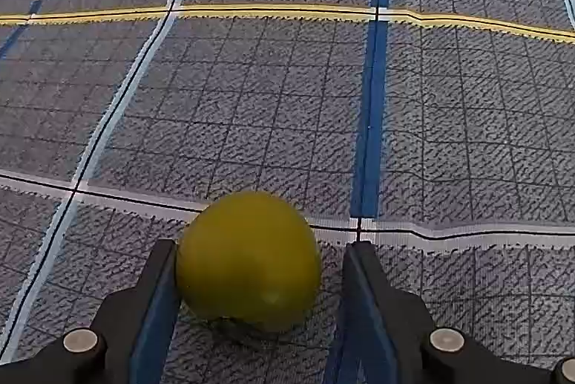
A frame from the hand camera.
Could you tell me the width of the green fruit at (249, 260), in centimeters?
~3.5 centimeters

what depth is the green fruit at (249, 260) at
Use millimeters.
~101 millimeters

